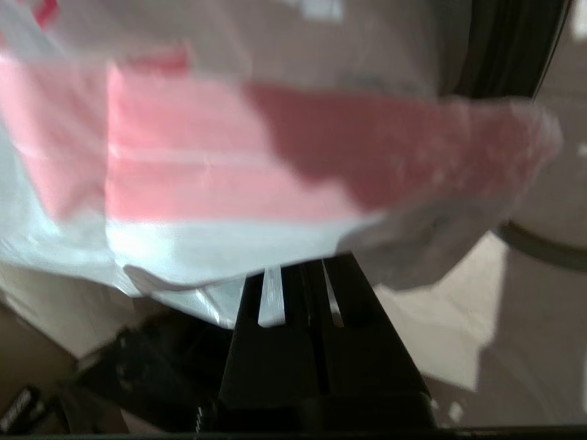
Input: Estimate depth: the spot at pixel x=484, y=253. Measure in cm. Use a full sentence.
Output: The range from the camera to the spot at pixel x=484, y=253 is 40.5 cm.
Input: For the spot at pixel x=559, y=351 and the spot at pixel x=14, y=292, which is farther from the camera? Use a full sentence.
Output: Checking the spot at pixel x=559, y=351 against the spot at pixel x=14, y=292, the farther from the camera turns out to be the spot at pixel x=14, y=292.
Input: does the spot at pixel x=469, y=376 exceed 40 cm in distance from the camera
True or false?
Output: True
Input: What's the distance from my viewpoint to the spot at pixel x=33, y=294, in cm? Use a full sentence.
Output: The spot at pixel x=33, y=294 is at a depth of 92.3 cm.
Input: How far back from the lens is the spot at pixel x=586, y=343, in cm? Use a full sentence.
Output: The spot at pixel x=586, y=343 lies at roughly 41.3 cm from the camera.
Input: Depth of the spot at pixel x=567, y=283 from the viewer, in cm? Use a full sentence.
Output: Measured from the camera, the spot at pixel x=567, y=283 is 38.8 cm away.
